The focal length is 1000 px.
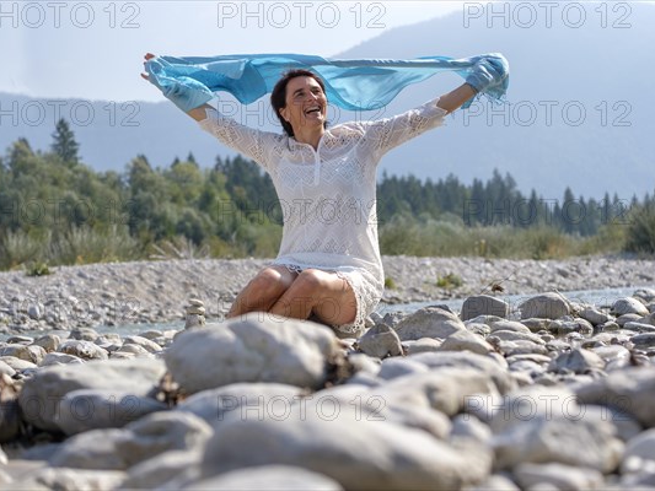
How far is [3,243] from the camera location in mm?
15373

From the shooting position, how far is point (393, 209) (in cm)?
3492

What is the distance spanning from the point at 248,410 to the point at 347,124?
2.95 meters

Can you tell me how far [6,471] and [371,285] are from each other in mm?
2635

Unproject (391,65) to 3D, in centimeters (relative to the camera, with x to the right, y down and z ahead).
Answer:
(37, -103, 572)

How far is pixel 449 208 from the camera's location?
145 ft

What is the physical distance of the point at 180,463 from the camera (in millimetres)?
2031

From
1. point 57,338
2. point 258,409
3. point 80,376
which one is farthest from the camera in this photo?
point 57,338

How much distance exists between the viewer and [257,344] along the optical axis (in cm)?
271

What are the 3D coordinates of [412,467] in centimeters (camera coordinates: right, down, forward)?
(15, 40, 178)

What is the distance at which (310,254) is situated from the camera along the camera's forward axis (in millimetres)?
4853

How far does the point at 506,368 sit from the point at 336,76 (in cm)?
304

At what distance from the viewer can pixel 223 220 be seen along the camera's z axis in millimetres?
21791

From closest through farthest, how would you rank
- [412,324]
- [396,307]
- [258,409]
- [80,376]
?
[258,409] < [80,376] < [412,324] < [396,307]

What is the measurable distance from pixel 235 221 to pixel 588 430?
19942mm

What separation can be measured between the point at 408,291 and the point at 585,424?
9766mm

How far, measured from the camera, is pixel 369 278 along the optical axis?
487 centimetres

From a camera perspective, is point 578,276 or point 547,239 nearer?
point 578,276

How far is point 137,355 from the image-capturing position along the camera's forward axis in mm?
4850

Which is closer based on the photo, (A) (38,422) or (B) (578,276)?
(A) (38,422)

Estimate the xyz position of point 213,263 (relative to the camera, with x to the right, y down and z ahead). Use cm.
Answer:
(-139, 22, 1212)

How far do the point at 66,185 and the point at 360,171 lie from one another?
20.8 metres
